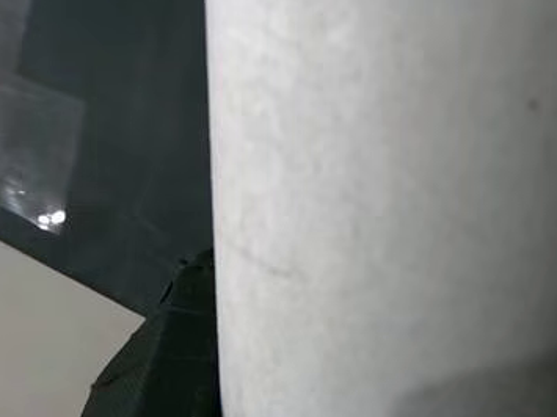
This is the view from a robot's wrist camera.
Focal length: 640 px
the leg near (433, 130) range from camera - 48 mm.
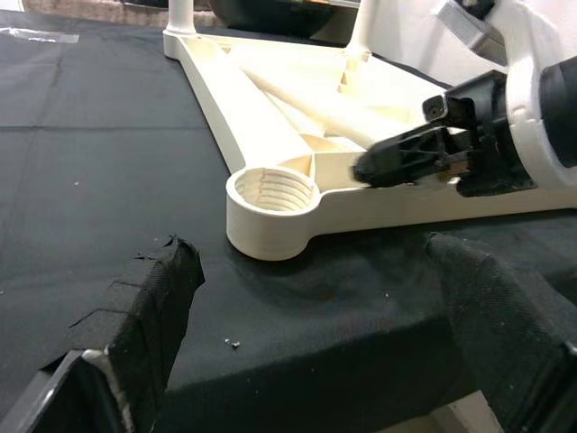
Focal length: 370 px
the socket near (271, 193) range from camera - 237 mm.
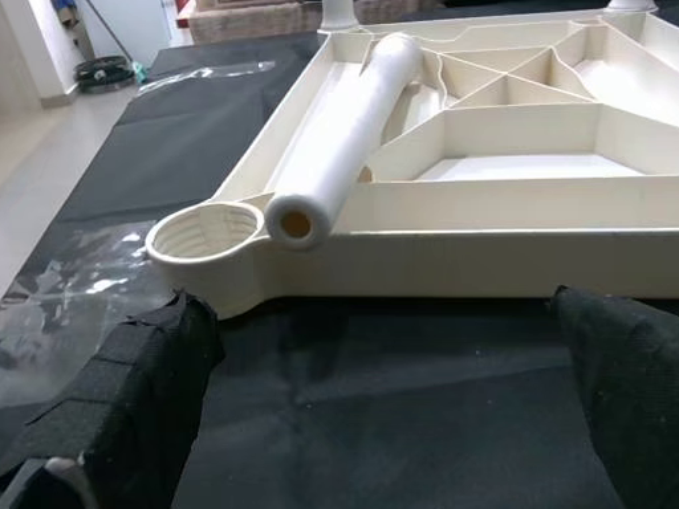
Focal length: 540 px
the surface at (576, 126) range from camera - 333 mm.
